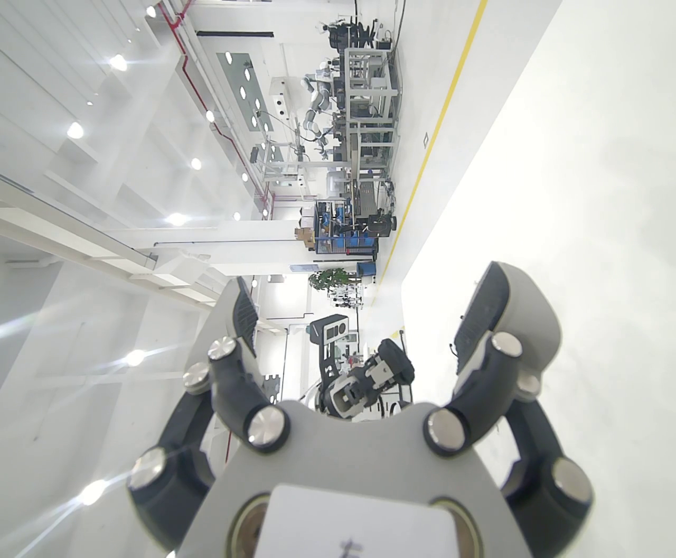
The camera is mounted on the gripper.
In camera coordinates, the spot at pixel (251, 312) has a depth of 108 mm.
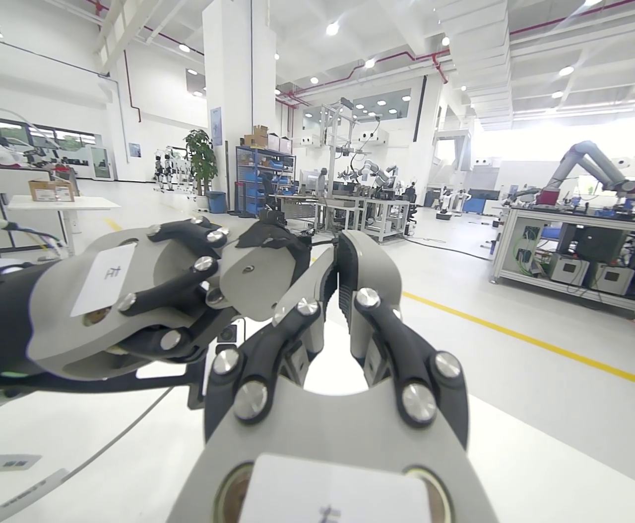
In camera coordinates, the spot at pixel (383, 228) has a depth of 4006 mm.
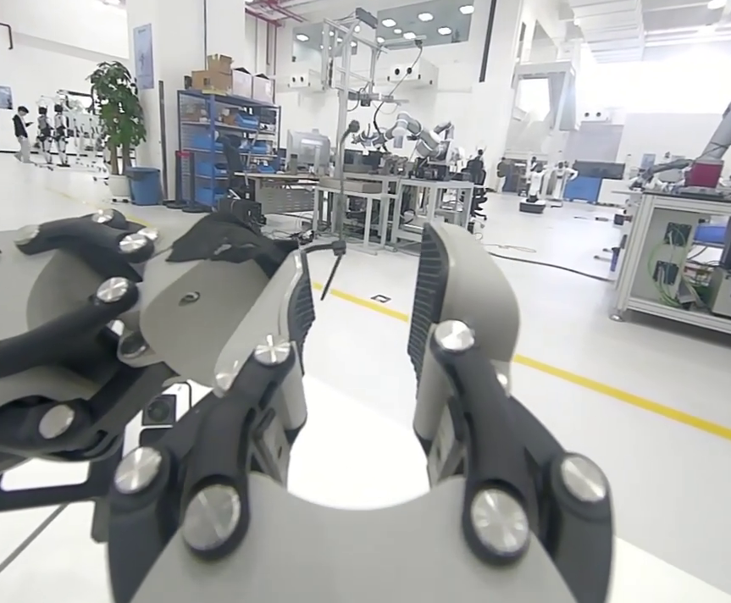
In camera coordinates, the spot at pixel (44, 489) has a depth of 178 mm.
